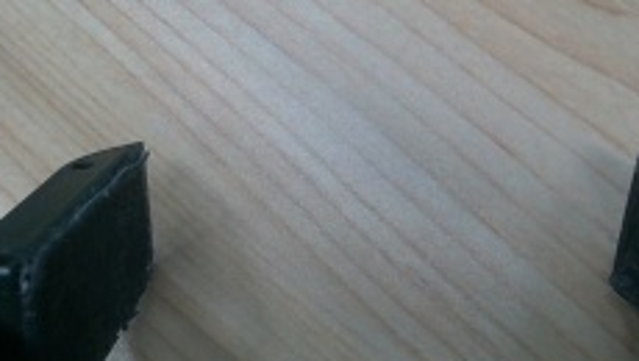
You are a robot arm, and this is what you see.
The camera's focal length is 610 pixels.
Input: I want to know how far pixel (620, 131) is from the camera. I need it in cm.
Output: About 11 cm.
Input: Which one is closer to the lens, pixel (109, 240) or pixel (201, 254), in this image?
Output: Pixel (109, 240).
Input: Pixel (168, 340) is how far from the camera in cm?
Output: About 10 cm.
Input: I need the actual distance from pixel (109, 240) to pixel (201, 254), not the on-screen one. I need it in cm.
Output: About 3 cm.
